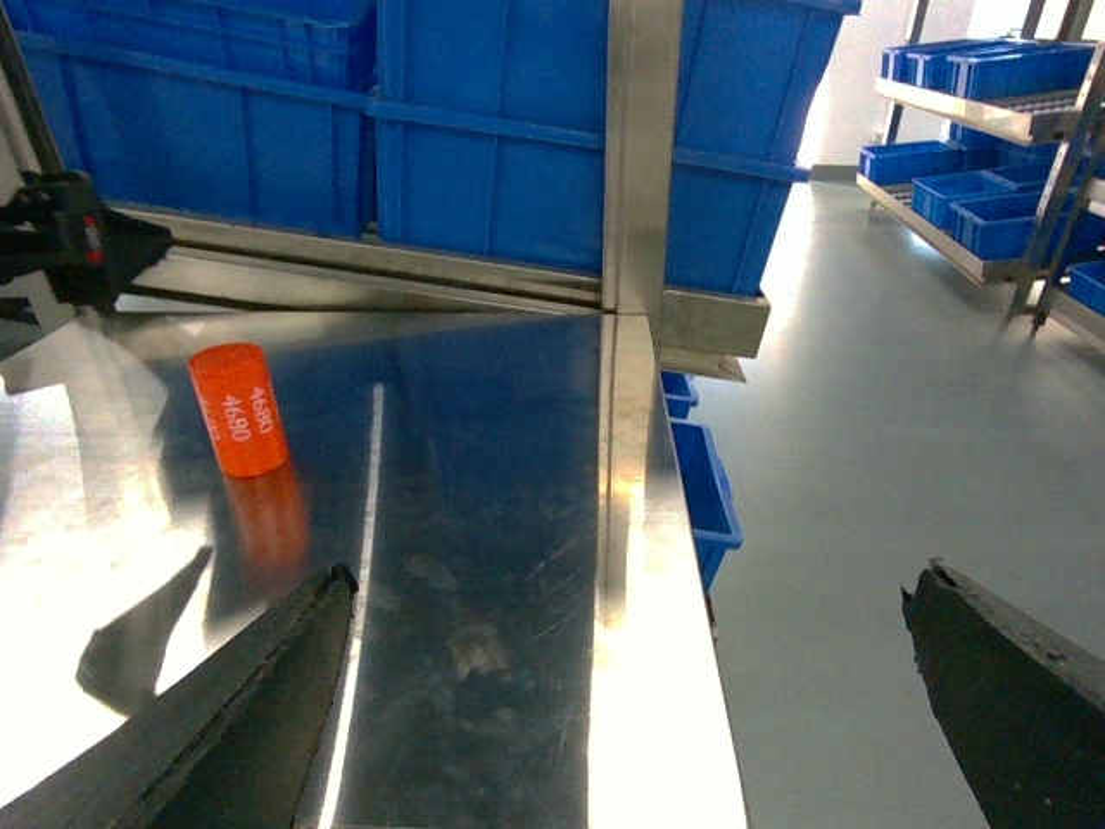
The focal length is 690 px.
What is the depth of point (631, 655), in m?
0.35
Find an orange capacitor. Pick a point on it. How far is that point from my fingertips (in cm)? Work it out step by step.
Where the fingertips would meet: pixel (622, 583), depth ≈ 10.1 cm
Orange capacitor: pixel (232, 380), depth ≈ 44.8 cm
Forward = object depth − fingertip depth = 44.8 − 10.1 = 34.7 cm
Right of the fingertips ≈ -22.3 cm
Down from the fingertips ≈ -5.3 cm
Distance = √(forward² + right² + down²) = √(34.7² + (-22.3)² + (-5.3)²) = 41.6 cm
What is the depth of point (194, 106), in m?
0.78
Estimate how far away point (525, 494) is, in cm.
46.8
